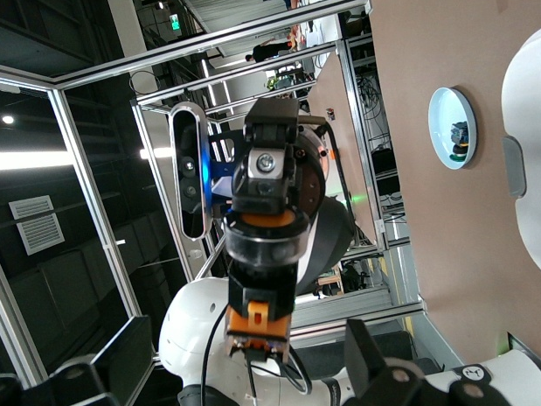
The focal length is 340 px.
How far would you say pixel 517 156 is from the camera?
1.086ft

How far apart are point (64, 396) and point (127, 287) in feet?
4.603

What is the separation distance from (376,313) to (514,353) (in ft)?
2.110

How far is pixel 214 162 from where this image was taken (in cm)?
28.4

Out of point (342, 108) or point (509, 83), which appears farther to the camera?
point (342, 108)

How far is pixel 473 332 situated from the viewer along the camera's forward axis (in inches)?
36.34

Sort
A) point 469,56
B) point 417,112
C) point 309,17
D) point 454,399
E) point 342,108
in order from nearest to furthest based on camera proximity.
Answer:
point 454,399 < point 469,56 < point 417,112 < point 309,17 < point 342,108

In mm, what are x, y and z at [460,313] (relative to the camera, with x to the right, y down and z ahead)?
(560, 326, 984)

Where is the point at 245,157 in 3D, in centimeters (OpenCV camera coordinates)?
(-1.7, -3.1, 23.1)

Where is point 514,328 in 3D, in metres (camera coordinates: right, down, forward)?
(0.520, 0.268, 0.709)

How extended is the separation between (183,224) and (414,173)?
956 millimetres

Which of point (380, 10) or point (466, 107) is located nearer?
point (466, 107)

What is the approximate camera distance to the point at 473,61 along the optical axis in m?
0.626

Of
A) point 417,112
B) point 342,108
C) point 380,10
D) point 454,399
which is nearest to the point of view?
point 454,399

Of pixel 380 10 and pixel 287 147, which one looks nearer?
pixel 287 147

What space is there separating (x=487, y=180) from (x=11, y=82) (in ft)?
4.525

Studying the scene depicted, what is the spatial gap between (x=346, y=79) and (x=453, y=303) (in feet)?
4.279

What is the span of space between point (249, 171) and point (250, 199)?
1.8cm

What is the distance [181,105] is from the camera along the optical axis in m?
0.269

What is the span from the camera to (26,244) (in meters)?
3.393

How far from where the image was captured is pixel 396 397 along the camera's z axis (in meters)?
0.095

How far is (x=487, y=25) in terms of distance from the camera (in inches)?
22.34

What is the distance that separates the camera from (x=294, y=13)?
1.140 meters
